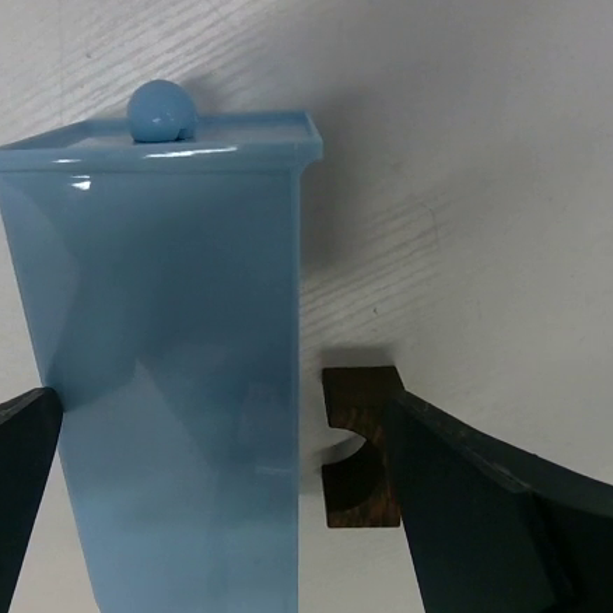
[INFO] Euclidean distance to the round knob @ <160, 105> from fingertips: 7.9 centimeters
